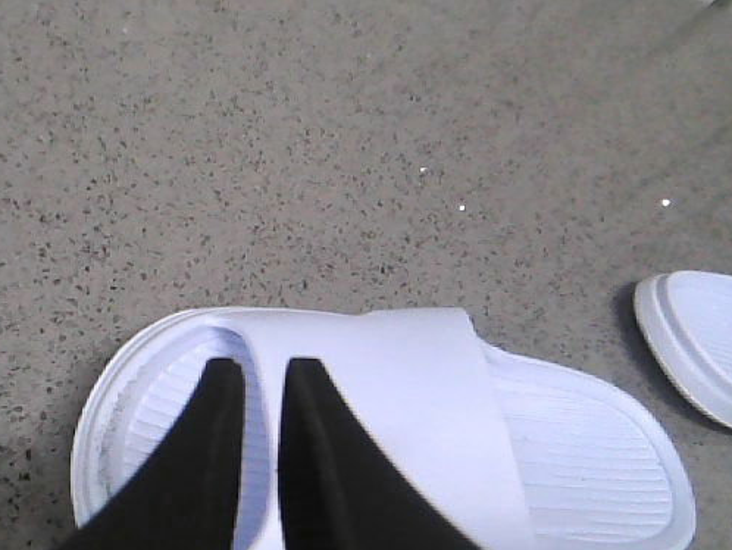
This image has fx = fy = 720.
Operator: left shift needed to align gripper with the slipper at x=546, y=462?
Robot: No
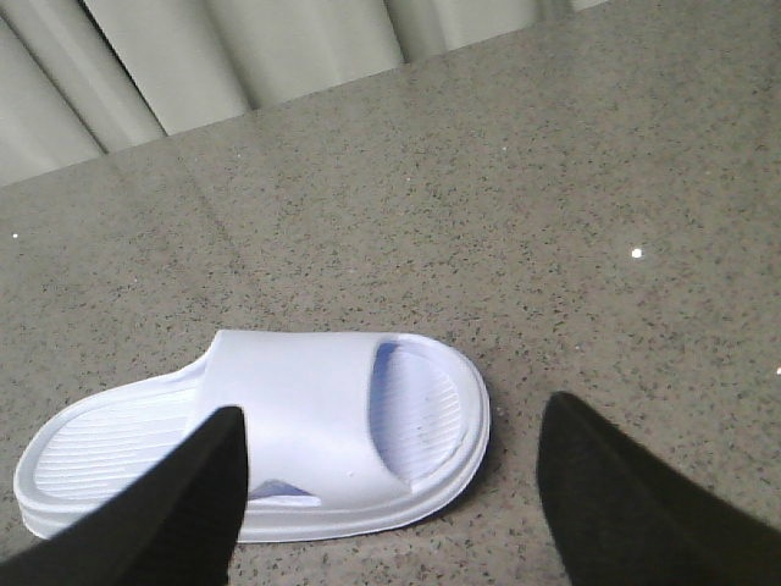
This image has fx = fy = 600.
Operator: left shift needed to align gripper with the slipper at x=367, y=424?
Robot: Yes
